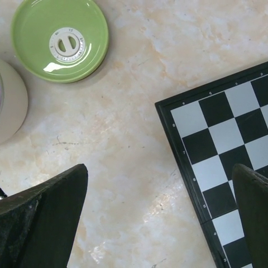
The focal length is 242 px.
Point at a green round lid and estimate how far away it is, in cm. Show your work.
Position in the image: (59, 39)
Opposite edges: (12, 41), (108, 41)
Apparent size = 108 - 12 = 96 px
True size ≈ 11.3 cm
Distance from the camera = focal length × true size / apparent size = 242 × 11.3 / 96 = 28.5 cm
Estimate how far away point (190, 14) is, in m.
0.32
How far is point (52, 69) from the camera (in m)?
0.29
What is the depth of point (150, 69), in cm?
31.3
